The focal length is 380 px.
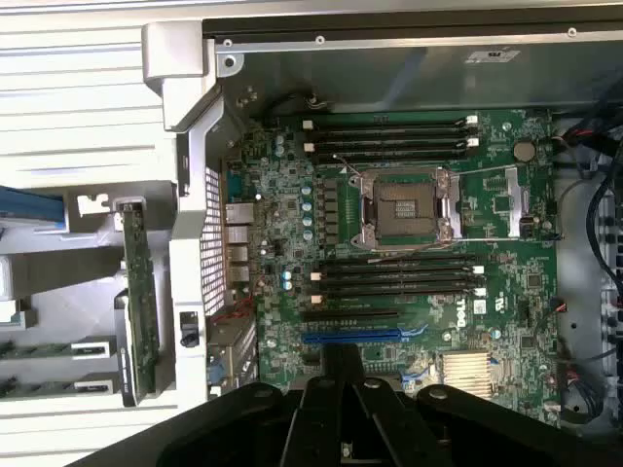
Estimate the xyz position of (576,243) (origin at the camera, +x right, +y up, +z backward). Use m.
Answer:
(0.248, -0.005, -0.353)

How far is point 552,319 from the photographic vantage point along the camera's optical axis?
0.35 metres

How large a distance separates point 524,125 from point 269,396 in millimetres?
360

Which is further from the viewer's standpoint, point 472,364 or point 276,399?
point 472,364

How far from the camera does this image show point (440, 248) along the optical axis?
0.35 metres

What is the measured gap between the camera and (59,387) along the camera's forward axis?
371mm

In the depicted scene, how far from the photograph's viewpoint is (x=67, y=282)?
0.977 feet

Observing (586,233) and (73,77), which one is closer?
(586,233)

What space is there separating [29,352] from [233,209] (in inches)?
9.94

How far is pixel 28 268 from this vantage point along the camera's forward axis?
0.25 meters

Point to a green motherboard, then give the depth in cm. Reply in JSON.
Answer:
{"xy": [506, 292], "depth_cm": 35.6}

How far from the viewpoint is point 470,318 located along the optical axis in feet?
1.17

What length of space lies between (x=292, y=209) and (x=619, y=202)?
11.50 inches

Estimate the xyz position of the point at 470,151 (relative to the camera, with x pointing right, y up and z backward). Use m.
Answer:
(0.145, 0.079, -0.346)

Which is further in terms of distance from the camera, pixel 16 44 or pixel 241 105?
pixel 16 44

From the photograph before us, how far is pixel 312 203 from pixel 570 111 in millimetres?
256

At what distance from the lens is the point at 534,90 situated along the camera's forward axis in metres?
0.31

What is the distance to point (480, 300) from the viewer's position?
357 mm
